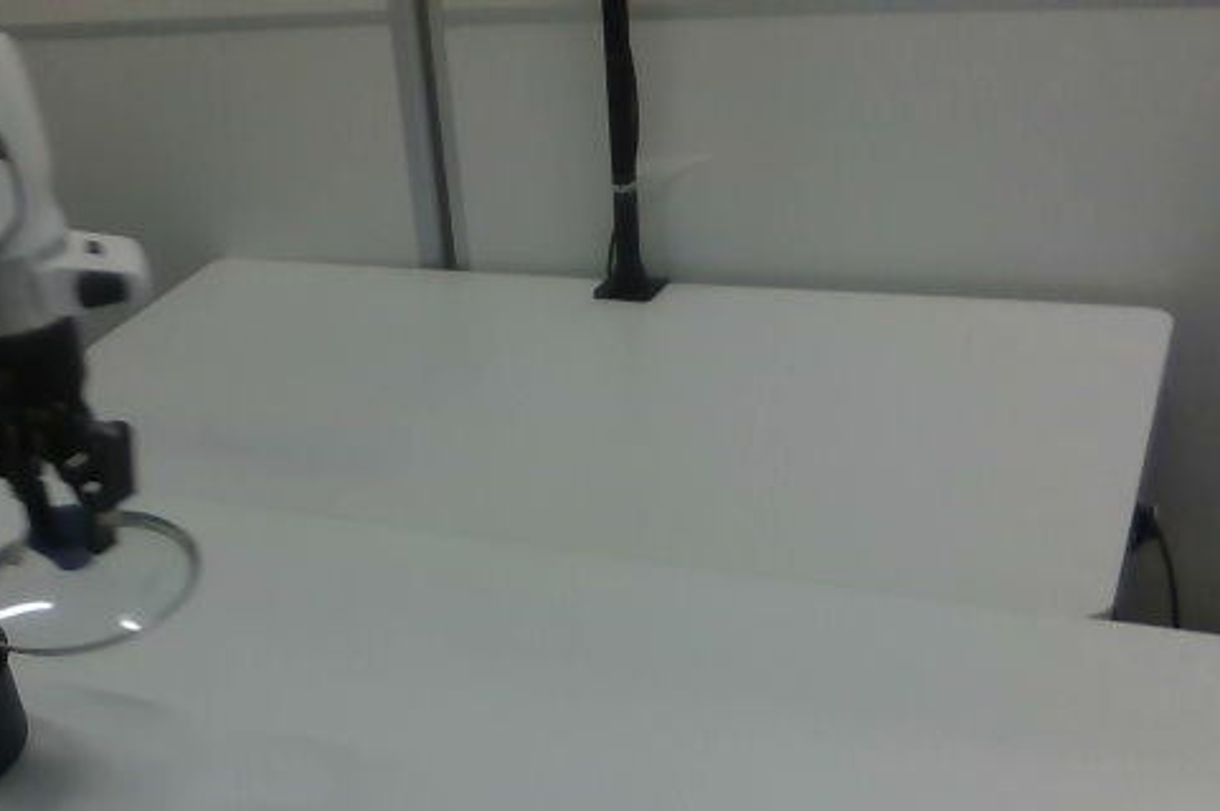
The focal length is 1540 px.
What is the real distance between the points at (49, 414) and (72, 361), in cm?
4.1
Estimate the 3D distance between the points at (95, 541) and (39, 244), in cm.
21.4
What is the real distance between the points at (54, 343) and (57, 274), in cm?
5.0
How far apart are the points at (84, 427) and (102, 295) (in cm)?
9.2
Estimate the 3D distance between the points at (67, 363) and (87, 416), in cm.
4.0
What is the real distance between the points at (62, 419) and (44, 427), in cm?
1.8
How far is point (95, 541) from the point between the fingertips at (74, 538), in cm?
3.7
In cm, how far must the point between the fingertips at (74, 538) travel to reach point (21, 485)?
5.3
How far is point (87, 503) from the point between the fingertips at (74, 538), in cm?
6.0
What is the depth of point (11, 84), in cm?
90.6
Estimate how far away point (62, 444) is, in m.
1.03
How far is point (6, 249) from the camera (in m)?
0.94
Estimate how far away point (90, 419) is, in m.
1.02
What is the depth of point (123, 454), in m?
1.03
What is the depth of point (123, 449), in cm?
102.5
